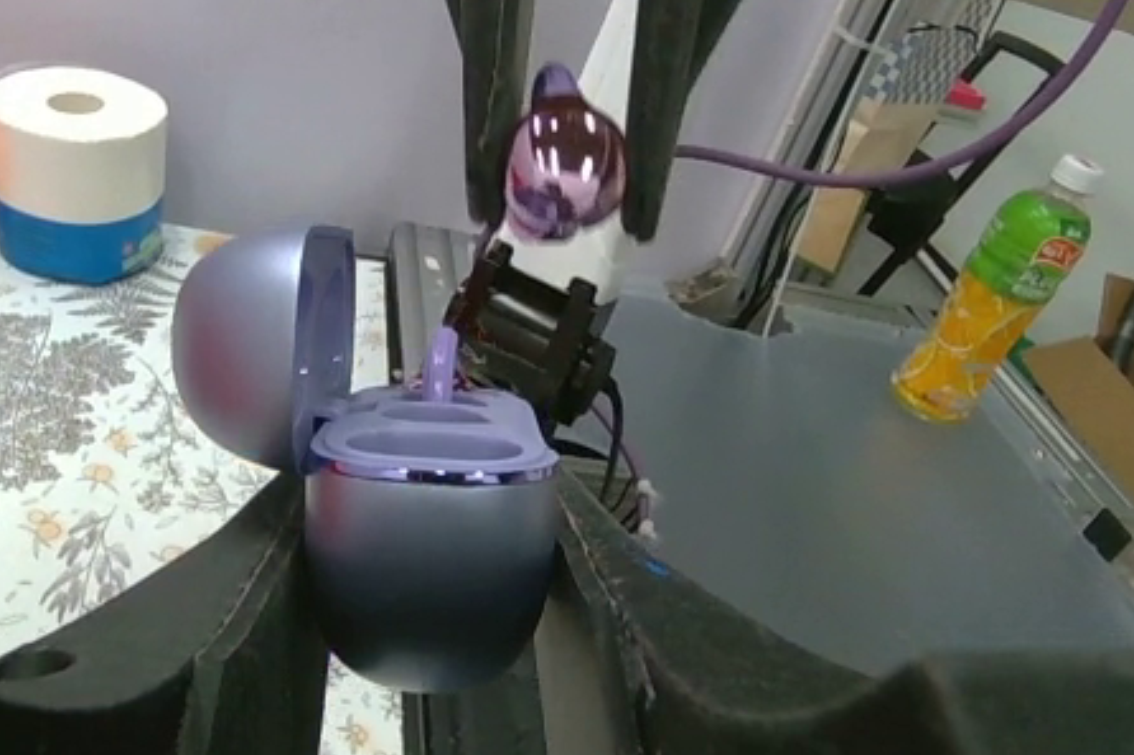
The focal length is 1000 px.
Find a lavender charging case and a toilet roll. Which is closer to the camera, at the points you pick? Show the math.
Lavender charging case: at (425, 552), depth ≈ 9.6 cm
Toilet roll: at (75, 171), depth ≈ 61.2 cm
Comparison: 9.6 < 61.2
Answer: lavender charging case
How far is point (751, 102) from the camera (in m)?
0.783
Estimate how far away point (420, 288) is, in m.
0.755
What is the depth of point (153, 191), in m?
0.662
